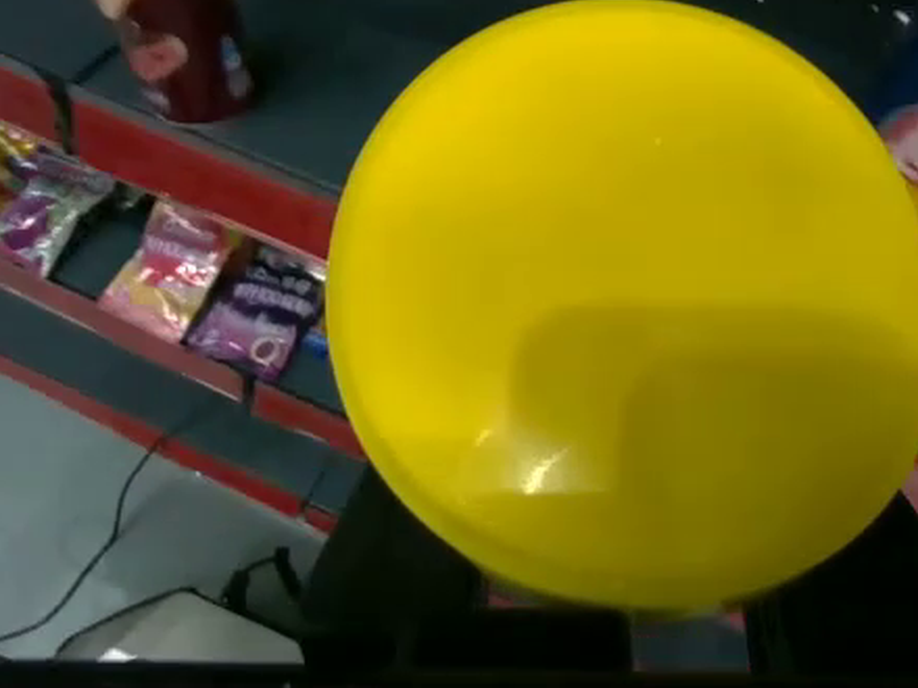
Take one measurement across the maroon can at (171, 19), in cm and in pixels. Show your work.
Actual size ~ 5.7 cm
Edges: (120, 37), (231, 0)
Apparent size = sqrt((231 - 120)**2 + (37 - 0)**2) = 117 px
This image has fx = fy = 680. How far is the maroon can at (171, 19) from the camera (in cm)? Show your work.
Distance from the camera = focal length * actual size / apparent size = 680 * 5.7 / 117 = 33.1 cm
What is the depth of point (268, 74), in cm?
42.6
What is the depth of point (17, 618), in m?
1.041
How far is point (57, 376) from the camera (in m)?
1.130
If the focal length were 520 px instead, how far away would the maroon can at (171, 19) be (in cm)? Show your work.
Distance from the camera = focal length * actual size / apparent size = 520 * 5.7 / 117 = 25.3 cm
